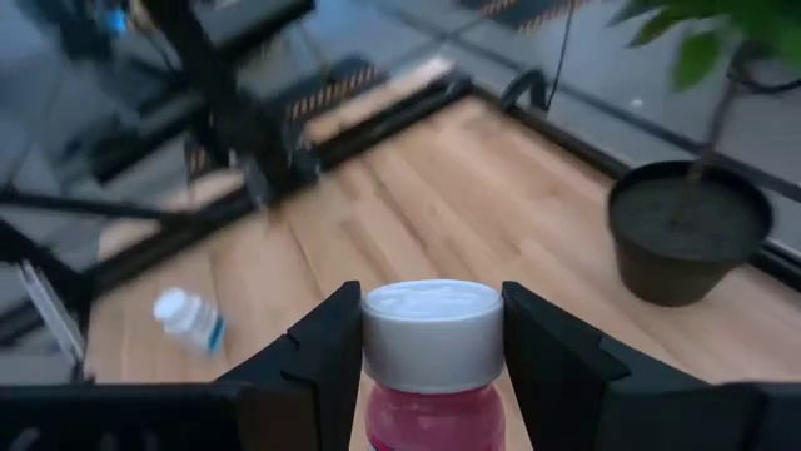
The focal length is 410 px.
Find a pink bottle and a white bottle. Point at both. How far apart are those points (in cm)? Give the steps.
Pink bottle: at (432, 318), depth ≈ 9.1 cm
White bottle: at (190, 320), depth ≈ 46.9 cm
Offset in the image plane ≈ 26.2 cm
Depth offset = 46.9 − 9.1 = 37.8 cm
Straight-line distance = √(offset in the image plane² + depth offset²) = √(26.2² + 37.8²) = 46.0 cm
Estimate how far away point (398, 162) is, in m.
0.67
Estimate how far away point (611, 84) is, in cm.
199.3
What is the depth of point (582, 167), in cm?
54.7
